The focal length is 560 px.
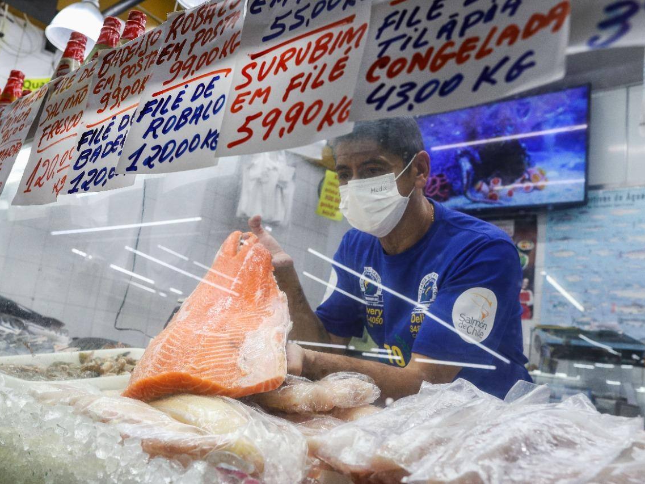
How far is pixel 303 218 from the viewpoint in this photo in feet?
4.97

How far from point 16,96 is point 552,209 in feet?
10.3

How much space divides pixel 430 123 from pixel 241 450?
3.02 ft

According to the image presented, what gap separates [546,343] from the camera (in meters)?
3.80

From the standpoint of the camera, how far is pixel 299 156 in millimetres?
1555

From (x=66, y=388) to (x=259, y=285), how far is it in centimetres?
57

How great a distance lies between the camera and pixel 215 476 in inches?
38.8

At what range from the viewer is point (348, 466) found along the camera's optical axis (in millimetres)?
936

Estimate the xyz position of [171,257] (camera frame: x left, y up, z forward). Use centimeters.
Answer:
(48, -5, 176)

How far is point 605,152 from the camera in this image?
2974 mm

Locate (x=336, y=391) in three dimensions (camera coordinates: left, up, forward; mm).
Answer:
(-33, -345, 1290)

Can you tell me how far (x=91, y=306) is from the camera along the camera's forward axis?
6.59ft

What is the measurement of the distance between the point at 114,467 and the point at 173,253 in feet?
2.68

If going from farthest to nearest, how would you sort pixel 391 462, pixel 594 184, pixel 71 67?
pixel 594 184, pixel 71 67, pixel 391 462

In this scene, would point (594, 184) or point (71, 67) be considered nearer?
point (71, 67)

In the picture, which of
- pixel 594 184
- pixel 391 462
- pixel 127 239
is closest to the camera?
pixel 391 462

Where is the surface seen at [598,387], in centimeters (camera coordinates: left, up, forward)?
(-169, -89, 341)

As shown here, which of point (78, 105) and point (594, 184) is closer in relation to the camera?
point (78, 105)

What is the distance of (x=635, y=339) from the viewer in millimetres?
3522

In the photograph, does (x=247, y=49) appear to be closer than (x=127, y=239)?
Yes

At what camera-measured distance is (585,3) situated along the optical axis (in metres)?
0.83

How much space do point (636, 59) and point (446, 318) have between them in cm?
74

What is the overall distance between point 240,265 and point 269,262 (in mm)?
93
